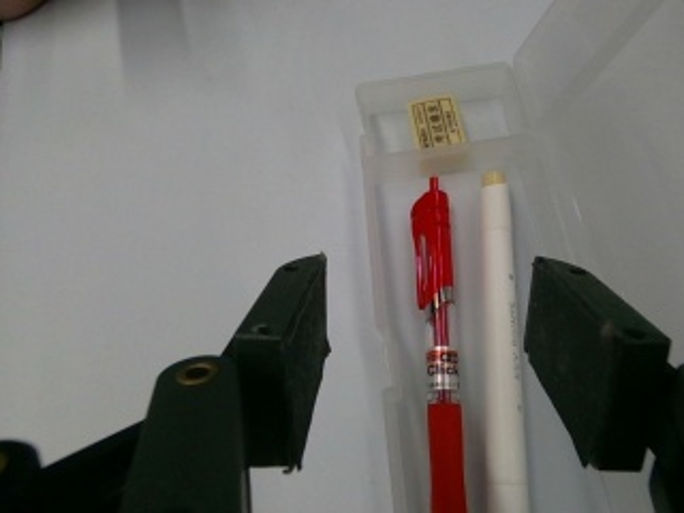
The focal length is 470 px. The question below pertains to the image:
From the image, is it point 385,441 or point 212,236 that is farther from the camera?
point 212,236

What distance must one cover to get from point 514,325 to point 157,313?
147 mm

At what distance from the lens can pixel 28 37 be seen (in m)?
0.310

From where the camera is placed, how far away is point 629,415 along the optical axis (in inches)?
2.59

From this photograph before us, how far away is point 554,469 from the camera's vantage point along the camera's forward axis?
150 millimetres

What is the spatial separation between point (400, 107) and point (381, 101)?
10 millimetres

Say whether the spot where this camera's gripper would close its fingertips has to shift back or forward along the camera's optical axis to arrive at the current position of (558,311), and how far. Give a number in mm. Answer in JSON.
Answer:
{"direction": "back", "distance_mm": 29}

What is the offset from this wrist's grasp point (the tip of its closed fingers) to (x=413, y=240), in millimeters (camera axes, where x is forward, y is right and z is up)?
(79, 11, 13)

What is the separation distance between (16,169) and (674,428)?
0.997 ft

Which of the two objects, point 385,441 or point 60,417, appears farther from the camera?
point 60,417

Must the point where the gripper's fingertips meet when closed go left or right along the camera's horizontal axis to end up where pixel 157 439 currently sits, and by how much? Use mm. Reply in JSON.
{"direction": "left", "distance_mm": 41}

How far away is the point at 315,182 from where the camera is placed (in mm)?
220

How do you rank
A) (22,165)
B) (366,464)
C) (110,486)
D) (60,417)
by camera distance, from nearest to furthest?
1. (110,486)
2. (366,464)
3. (60,417)
4. (22,165)

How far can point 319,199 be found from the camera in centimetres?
21.5

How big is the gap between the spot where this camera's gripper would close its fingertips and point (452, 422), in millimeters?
66

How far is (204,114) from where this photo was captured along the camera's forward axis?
9.95 inches

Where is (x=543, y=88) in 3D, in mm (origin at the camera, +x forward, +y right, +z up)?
(184, 83, 69)

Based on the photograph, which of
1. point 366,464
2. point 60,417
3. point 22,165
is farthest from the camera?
point 22,165

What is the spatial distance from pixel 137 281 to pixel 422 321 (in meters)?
0.128

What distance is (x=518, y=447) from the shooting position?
0.147m

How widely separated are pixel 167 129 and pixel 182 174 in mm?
33

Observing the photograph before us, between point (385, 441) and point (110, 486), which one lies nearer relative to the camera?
point (110, 486)

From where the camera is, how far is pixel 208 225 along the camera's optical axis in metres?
0.221

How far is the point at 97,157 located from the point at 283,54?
11.3 centimetres

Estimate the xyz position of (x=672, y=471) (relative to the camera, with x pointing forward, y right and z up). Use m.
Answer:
(0.059, 0.045, -0.029)

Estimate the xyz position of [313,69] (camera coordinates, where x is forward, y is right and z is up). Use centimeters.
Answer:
(25.3, -1.5, 10.1)

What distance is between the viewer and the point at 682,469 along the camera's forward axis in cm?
5.7
